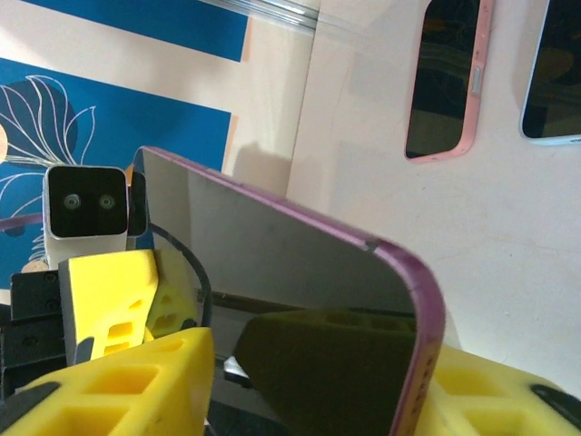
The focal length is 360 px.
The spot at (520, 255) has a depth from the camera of 8.1 inches.
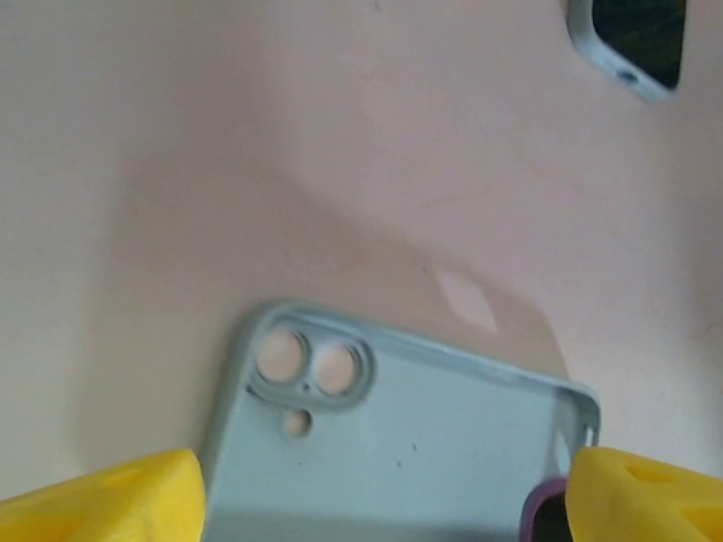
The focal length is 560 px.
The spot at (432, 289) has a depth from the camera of 7.1 inches.
